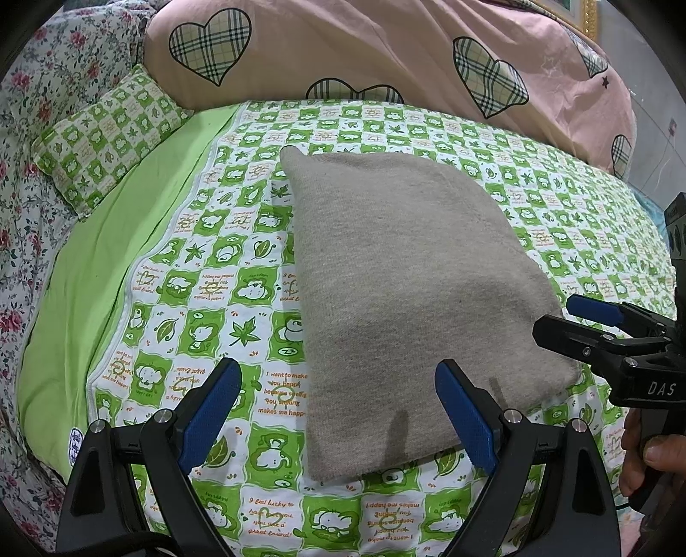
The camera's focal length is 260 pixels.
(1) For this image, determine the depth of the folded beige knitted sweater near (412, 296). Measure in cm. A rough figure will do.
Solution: 18 centimeters
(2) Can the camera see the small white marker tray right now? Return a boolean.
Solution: False
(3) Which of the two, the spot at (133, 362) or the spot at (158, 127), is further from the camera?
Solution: The spot at (158, 127)
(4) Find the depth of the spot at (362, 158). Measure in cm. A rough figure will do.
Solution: 30 centimeters
